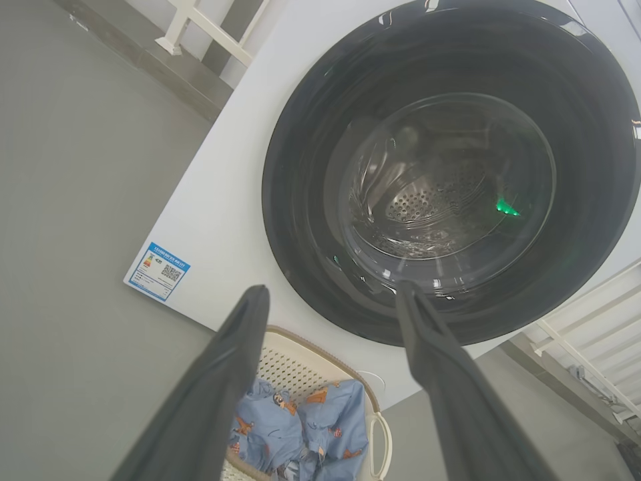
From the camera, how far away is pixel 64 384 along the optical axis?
443 millimetres

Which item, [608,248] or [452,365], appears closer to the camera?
[452,365]

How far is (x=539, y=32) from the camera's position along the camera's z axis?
0.316 m

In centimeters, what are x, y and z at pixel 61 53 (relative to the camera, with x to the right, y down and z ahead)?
(-71.1, -51.5, 93.9)

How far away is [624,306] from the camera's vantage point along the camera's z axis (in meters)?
1.566

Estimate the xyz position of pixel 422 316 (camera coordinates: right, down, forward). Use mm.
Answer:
(28, 21, 87)

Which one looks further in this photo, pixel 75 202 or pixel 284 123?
pixel 75 202

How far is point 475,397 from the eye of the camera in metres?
0.062

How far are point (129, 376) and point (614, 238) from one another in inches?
28.48

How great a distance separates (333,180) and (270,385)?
414mm

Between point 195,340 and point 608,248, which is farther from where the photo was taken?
point 195,340

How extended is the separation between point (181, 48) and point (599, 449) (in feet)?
9.059

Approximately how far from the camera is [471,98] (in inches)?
15.12

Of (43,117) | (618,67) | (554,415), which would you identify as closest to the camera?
(618,67)

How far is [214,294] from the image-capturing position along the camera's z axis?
567 mm

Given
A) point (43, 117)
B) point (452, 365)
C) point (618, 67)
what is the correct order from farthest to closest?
point (43, 117), point (618, 67), point (452, 365)

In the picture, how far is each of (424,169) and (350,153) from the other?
0.377 feet

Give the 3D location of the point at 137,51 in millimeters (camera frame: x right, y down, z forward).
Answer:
(-596, -617, 1121)

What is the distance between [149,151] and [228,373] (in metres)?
0.962

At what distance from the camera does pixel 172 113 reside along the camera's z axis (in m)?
1.087

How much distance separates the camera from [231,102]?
0.407 meters

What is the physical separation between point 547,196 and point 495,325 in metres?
0.214

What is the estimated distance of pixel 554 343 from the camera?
168.2 centimetres
